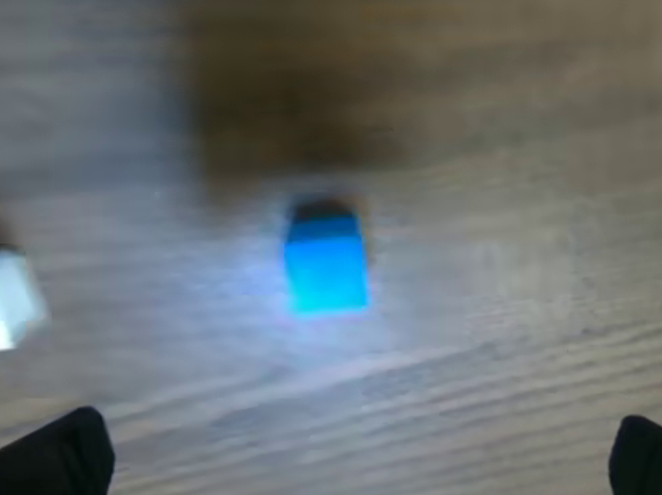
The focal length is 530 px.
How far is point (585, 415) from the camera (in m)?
0.229
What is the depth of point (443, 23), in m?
0.173
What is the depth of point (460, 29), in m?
0.174
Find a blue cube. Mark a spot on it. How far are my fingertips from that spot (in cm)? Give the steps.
Where the fingertips would meet: at (360, 443), depth ≈ 9.9 cm
Blue cube: at (325, 265), depth ≈ 17.0 cm
Ahead = object depth − fingertip depth = 17.0 − 9.9 = 7.1 cm
Right of the fingertips ≈ -1.1 cm
Down from the fingertips ≈ -3.6 cm
Distance = √(ahead² + right² + down²) = √(7.1² + (-1.1)² + (-3.6)²) = 8.0 cm
